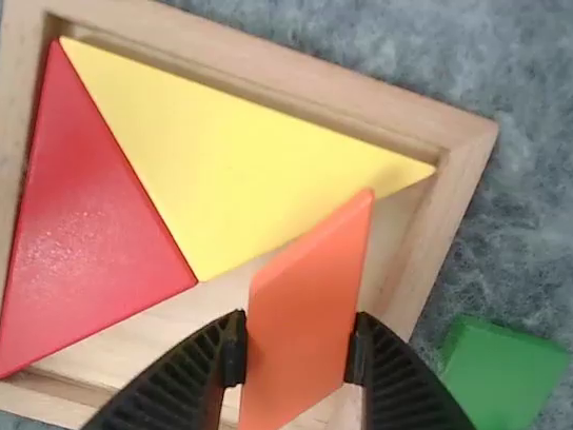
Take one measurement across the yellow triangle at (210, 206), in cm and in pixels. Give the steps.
Actual span ≈ 4.8 cm
Opposite edges: (190, 266), (248, 101)
Span in the image = sqrt((248 - 190)^2 + (266 - 101)^2) = 175 px
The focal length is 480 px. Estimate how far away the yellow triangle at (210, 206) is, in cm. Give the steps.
Depth = focal length * actual span / span in the image = 480 * 4.8 / 175 = 13.2 cm
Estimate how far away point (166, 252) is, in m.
0.14
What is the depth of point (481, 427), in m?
0.15
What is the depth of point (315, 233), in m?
0.11
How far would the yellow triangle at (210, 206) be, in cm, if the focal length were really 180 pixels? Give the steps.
Depth = focal length * actual span / span in the image = 180 * 4.8 / 175 = 4.9 cm
